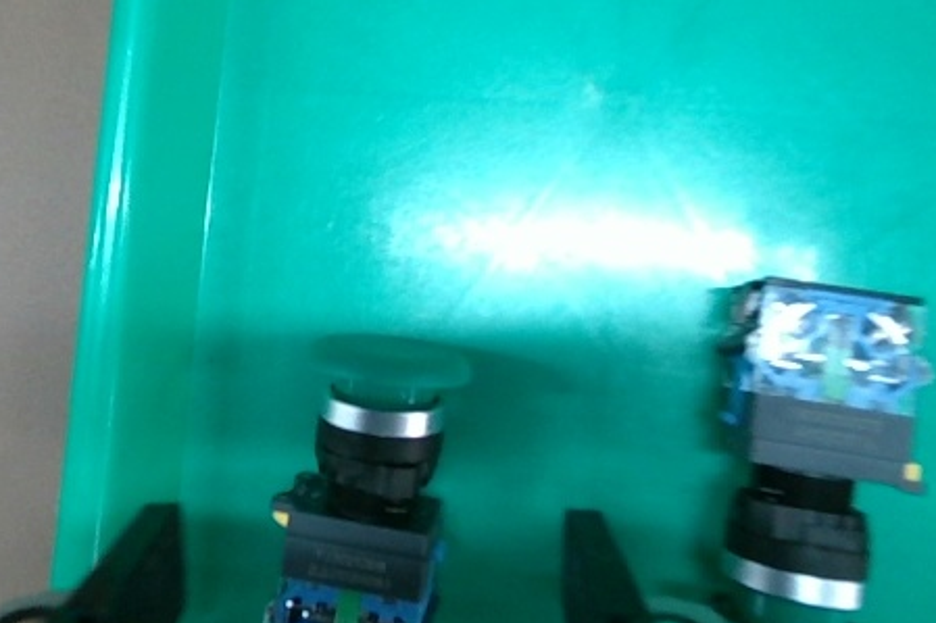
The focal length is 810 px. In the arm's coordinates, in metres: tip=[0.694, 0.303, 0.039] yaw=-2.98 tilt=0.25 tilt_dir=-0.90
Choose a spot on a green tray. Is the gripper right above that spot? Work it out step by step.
Green tray: pixel (518, 48)
Where the gripper would land: (384, 535)
Offset right in the picture ≈ 0.031 m
Offset up in the picture ≈ 0.116 m
Picture right, in the arm's axes = (cos(yaw), sin(yaw)) = (cos(-2.98), sin(-2.98)) = (-0.987, -0.161)
Picture up, in the arm's axes = (-sin(yaw), cos(yaw)) = (0.161, -0.987)
Move = offset right · picture right + offset up · picture up = 0.031 · (-0.987, -0.161) + 0.116 · (0.161, -0.987) = (-0.012, -0.119) m
Target = tip + move = (0.694, 0.303) + (-0.012, -0.119) = (0.682, 0.184) m
Length of the move = √((-0.012)² + (-0.119)²) = 0.120 m
Lined up (within 0.02 m)? 0.120 ≥ 0.02, so no
